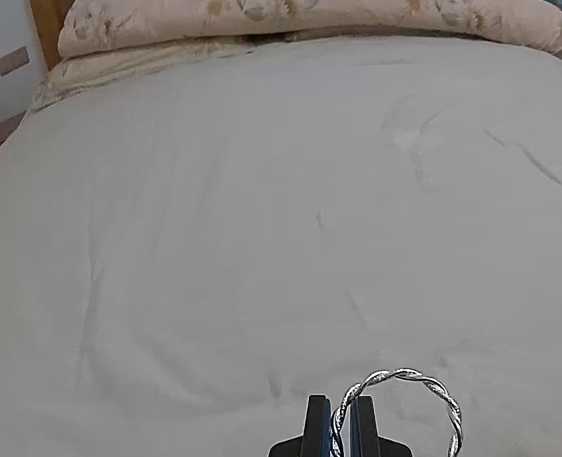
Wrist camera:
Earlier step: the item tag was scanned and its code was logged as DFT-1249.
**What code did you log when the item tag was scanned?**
The code logged from the item tag was DFT-1249.

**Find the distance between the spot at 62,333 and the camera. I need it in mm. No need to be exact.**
329

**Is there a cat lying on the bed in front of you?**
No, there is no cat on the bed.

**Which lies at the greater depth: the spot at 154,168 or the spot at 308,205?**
spot at 154,168

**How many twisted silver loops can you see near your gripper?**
There is one twisted silver loop.

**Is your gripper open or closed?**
Nearly closed

